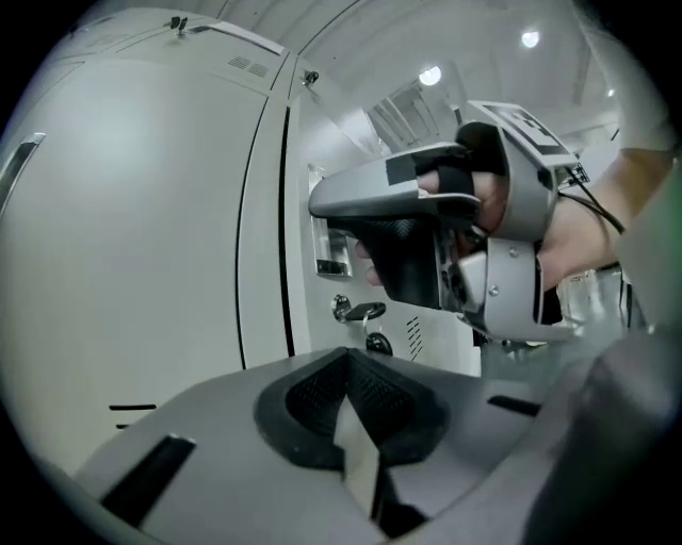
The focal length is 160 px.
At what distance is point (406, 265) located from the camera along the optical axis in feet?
0.371

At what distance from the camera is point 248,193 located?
102mm

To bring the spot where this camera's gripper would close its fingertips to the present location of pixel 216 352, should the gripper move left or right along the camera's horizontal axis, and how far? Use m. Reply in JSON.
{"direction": "left", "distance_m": 0.086}

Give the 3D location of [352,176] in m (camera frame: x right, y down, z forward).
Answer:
(0.006, -0.055, 0.084)

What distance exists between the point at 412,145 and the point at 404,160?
513.8cm

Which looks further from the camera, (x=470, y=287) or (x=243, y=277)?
(x=243, y=277)

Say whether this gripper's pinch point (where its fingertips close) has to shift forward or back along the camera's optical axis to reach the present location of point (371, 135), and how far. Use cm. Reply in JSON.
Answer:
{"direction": "forward", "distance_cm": 26.7}

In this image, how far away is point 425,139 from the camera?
3353mm

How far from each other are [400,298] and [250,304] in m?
0.112

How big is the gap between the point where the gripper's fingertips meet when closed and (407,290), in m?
0.058

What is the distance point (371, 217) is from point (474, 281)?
7.0 cm

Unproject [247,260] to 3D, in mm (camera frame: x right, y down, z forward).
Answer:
(-66, -8, 103)

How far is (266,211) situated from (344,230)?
0.062 meters

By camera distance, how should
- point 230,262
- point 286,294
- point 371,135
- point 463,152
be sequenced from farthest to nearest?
1. point 371,135
2. point 286,294
3. point 230,262
4. point 463,152

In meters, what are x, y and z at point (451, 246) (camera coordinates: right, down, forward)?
(0.077, -0.018, 0.101)

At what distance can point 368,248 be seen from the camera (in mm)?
121

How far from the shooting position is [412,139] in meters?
3.316

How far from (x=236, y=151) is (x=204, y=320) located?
13.1 centimetres

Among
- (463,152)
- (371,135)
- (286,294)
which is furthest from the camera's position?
(371,135)

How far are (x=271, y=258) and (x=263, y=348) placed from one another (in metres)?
0.061

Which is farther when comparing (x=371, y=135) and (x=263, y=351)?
(x=371, y=135)

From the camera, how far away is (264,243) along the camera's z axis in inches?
4.14

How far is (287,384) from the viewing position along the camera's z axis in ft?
0.201

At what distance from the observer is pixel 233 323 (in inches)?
3.80

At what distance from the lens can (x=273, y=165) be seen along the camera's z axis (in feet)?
0.411

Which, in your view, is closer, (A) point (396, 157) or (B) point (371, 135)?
(A) point (396, 157)

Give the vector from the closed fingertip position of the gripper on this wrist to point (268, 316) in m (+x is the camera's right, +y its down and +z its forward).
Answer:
(-0.063, -0.020, 0.000)
